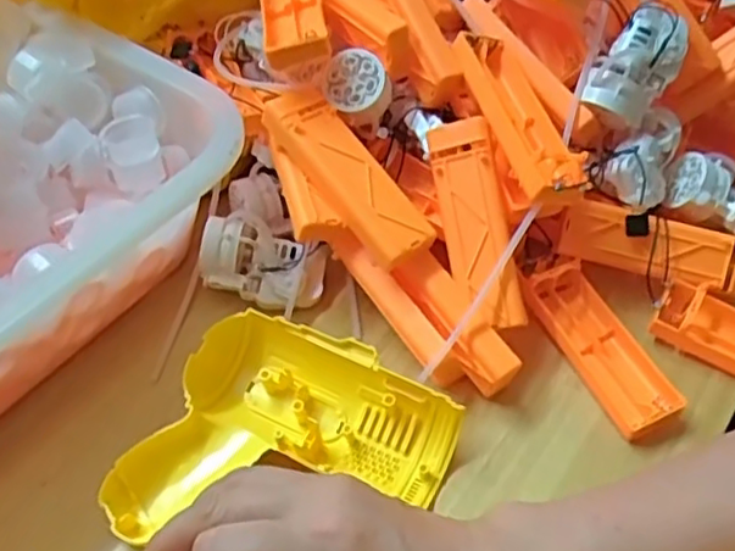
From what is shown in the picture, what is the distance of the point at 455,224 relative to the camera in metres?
0.391

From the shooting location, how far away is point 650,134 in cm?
43.8

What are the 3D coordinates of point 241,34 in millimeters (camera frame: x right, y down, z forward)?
(-74, -142, 455)

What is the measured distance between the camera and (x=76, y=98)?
0.430m

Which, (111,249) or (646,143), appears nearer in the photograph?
(111,249)

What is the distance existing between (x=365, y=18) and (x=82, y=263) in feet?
0.655

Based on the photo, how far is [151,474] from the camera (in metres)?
0.354

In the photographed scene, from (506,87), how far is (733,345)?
0.183 meters

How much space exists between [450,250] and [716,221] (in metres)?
0.163

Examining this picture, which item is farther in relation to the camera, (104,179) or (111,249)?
(104,179)

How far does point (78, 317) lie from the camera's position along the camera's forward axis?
1.224ft

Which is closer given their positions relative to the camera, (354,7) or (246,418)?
(246,418)

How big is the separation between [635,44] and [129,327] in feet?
1.035

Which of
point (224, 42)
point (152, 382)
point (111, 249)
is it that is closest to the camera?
point (111, 249)

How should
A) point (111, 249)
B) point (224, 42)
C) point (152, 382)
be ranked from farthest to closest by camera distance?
1. point (224, 42)
2. point (152, 382)
3. point (111, 249)

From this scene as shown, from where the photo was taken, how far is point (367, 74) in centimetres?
41.0

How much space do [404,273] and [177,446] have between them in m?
0.138

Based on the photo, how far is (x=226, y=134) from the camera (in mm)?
389

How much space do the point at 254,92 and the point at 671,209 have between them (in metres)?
0.247

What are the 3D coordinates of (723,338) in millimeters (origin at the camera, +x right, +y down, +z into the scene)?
(190, 33, 411)

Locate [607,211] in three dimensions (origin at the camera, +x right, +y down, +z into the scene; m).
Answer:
(0.130, -0.035, 0.417)

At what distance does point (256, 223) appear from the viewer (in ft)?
1.393

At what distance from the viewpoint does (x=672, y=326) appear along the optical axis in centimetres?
40.2
